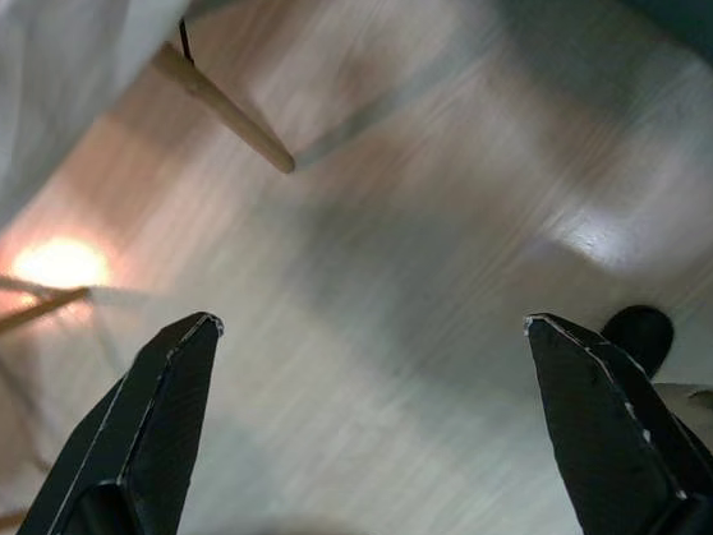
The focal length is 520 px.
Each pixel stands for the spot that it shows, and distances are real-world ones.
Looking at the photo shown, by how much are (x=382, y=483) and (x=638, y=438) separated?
639 millimetres

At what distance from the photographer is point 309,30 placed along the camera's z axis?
637mm

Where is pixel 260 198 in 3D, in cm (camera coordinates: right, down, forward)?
(-12.6, -9.0, 67.6)

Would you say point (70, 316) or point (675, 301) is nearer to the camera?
point (675, 301)

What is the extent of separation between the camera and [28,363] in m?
0.84

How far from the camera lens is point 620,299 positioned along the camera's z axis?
0.56m

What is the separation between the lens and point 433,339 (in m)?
0.62

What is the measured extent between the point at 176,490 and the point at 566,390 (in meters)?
0.07

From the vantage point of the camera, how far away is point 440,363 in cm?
62.4

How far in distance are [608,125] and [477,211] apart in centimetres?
16.1

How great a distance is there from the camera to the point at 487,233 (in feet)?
1.95

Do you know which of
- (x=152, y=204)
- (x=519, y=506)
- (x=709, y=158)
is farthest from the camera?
(x=152, y=204)

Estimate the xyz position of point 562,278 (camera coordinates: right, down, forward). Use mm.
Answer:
(226, 12, 577)

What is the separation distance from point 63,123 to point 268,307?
1.656ft

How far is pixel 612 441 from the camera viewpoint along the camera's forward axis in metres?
0.08

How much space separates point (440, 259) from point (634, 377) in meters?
0.53

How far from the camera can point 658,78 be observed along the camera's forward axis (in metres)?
0.54

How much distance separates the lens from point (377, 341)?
64.5cm

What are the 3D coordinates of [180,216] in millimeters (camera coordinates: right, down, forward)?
(-245, -71, 717)

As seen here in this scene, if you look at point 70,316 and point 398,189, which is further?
point 70,316

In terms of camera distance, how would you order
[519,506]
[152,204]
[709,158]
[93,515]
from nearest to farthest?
[93,515] < [709,158] < [519,506] < [152,204]
